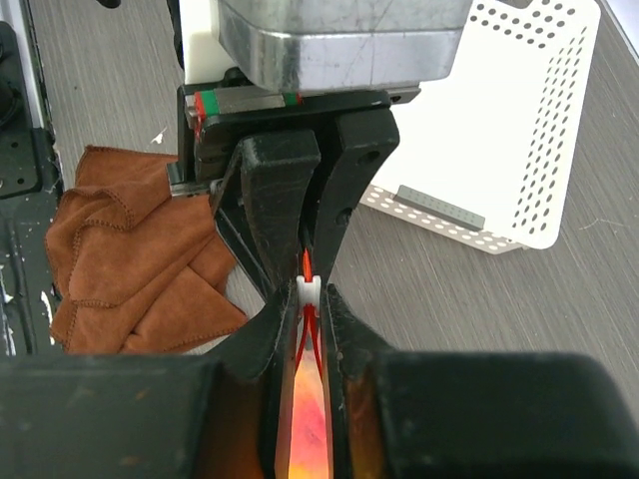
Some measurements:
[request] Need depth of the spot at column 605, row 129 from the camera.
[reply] I'd say 47.4 cm.
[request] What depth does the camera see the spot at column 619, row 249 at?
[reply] That's 43.3 cm.
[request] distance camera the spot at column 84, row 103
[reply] It's 41.2 cm away.
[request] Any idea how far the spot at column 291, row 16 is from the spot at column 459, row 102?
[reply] About 44.3 cm, straight-line.
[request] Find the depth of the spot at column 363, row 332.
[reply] I'd estimate 9.5 cm.
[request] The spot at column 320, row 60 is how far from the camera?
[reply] 7.2 cm from the camera.
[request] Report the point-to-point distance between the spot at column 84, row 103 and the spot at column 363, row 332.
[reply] Best guess: 44.2 cm.
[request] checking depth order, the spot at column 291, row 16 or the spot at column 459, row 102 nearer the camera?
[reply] Looks like the spot at column 291, row 16.
